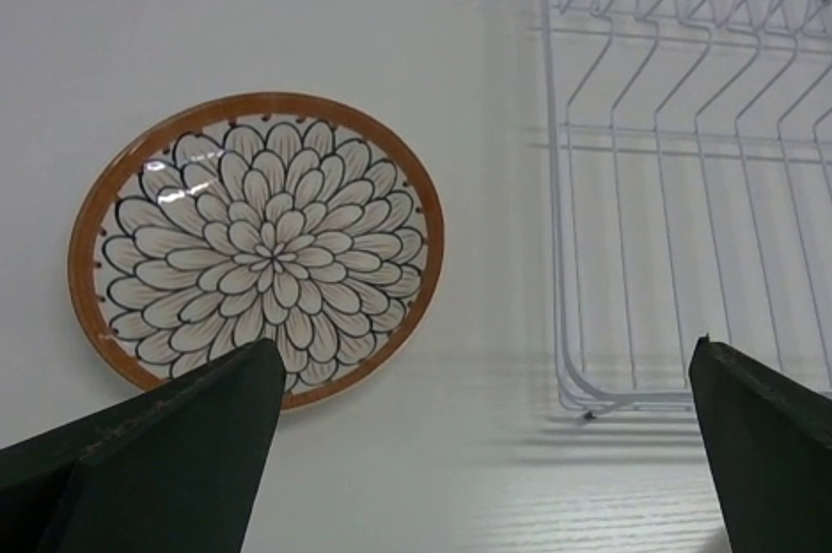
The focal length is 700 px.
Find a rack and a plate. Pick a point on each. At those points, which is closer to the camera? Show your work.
Rack: pixel (793, 178), depth ≈ 50.0 cm
Plate: pixel (277, 217), depth ≈ 42.8 cm
Compare the depths: 42.8 < 50.0
Closer to the camera: plate
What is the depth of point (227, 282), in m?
0.404
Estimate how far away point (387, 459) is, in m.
0.376
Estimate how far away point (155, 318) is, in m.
0.384
